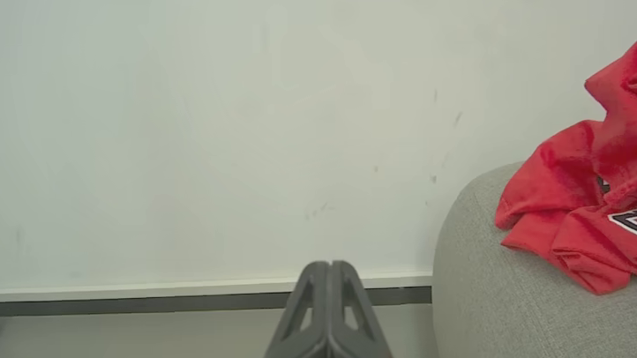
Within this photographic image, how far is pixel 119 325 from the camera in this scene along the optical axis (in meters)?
0.822

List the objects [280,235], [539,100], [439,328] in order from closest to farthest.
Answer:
[439,328] → [539,100] → [280,235]

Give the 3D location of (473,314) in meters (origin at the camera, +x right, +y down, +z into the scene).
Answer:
(0.145, 0.125, 0.377)

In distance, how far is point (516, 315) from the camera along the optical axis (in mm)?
313

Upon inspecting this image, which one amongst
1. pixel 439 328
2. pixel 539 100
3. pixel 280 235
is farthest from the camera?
pixel 280 235

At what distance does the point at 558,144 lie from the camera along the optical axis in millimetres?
388

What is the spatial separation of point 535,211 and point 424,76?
0.314 meters

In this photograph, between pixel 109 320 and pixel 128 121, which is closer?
pixel 128 121

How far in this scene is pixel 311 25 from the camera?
0.619m

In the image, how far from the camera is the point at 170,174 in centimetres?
72.2

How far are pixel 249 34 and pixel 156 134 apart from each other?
0.698 feet

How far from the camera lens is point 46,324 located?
0.851 metres

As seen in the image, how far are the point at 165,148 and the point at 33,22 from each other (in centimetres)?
23.8

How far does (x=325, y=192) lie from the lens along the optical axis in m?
0.705

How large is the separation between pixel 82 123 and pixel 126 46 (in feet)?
0.488

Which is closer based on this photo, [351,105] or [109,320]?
[351,105]

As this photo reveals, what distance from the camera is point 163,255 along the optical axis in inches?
30.82

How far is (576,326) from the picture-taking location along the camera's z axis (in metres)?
0.266

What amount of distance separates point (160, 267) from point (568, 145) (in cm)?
69.4

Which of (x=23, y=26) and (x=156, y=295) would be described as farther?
(x=156, y=295)

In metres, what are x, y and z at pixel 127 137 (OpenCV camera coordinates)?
(-0.300, -0.061, 0.708)

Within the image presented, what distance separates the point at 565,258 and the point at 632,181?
0.217 feet

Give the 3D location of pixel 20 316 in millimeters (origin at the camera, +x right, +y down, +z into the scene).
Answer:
(-630, 288, 878)
